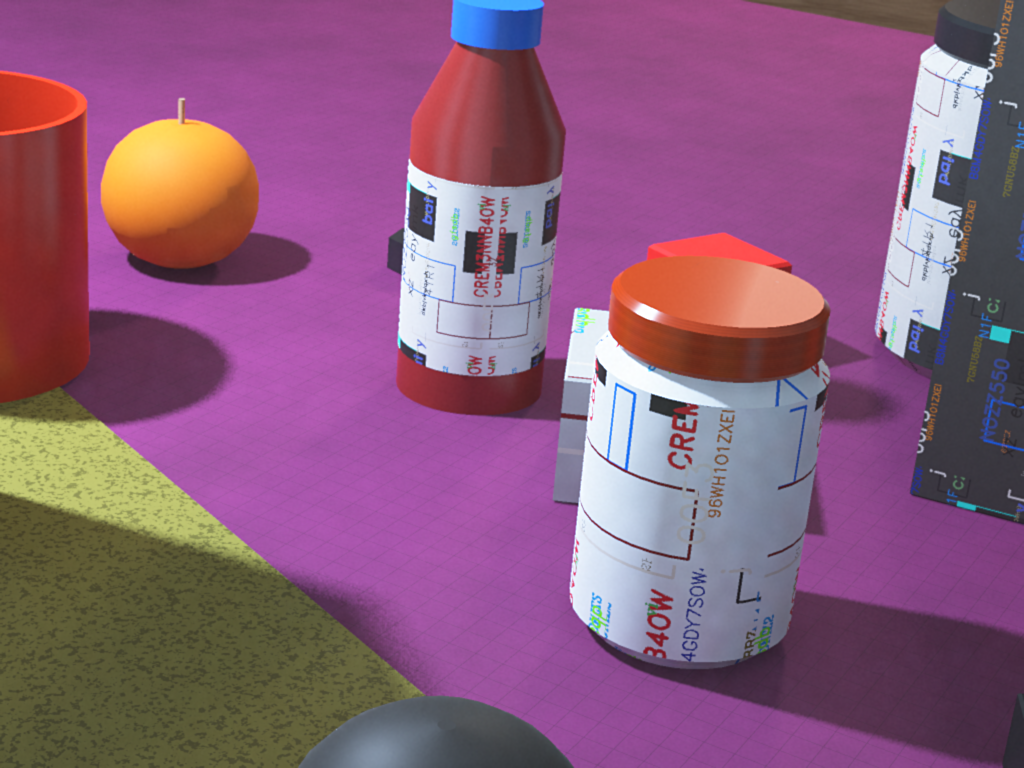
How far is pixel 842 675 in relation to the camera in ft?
1.64

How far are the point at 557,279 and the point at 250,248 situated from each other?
5.17 inches

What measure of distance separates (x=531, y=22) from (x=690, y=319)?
18.1cm

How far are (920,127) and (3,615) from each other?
0.38 meters

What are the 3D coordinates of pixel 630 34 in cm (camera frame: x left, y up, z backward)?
(-8.0, 23.6, -124.0)

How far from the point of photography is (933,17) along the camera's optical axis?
3.22 m

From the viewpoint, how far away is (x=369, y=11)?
1240mm

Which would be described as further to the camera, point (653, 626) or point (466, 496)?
point (466, 496)

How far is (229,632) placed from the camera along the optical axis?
49.2 centimetres

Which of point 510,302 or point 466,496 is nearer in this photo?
point 466,496

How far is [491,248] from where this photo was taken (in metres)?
0.62

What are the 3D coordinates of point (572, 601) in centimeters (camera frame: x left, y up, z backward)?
(-1.7, -6.1, -51.2)

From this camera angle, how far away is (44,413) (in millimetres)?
609

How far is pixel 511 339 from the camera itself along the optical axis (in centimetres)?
63.3

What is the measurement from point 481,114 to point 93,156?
1.121 ft

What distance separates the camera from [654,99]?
107.9cm

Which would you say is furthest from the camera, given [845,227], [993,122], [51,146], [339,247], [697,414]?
[845,227]
